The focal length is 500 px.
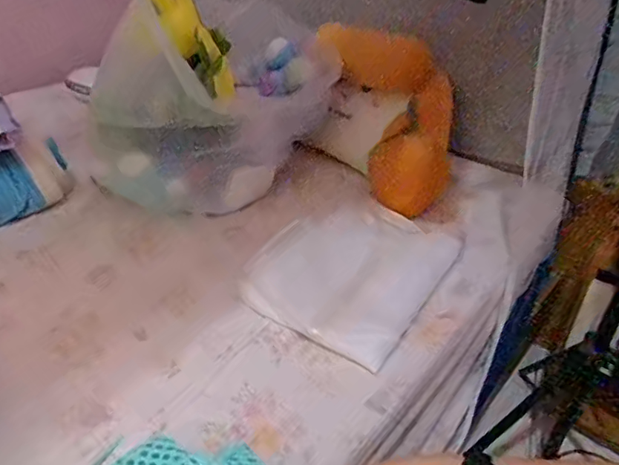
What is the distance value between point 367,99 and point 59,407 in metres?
0.77

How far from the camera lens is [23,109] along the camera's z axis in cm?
145.5

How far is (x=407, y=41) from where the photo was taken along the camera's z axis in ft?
2.72

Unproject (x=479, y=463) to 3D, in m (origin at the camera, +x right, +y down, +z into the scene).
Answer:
(0.137, 0.186, 0.402)

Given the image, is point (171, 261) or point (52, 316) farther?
point (171, 261)

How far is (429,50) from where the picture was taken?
811 mm

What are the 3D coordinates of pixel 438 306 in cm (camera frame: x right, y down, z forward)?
(19.6, 11.2, 76.1)

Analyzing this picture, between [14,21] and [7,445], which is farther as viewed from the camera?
[14,21]

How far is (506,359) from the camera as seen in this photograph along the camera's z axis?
109.1cm

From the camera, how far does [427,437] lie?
70.8 cm

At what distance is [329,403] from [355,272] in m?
0.21

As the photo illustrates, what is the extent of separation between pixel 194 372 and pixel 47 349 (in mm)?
206

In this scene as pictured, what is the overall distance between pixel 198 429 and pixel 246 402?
0.06 meters

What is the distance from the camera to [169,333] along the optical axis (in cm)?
70.4

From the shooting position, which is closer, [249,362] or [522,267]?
[249,362]

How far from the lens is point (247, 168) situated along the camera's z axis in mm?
917

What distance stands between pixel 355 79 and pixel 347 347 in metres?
0.57

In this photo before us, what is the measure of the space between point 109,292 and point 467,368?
0.56 metres

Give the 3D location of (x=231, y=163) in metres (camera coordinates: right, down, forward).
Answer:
(-0.142, -0.125, 0.909)

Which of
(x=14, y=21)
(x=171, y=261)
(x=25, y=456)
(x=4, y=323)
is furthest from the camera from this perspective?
(x=14, y=21)

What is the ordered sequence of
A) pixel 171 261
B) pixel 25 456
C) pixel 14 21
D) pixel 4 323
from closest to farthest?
pixel 25 456 → pixel 4 323 → pixel 171 261 → pixel 14 21

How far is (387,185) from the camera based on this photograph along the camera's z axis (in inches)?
41.64

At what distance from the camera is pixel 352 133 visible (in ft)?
3.66
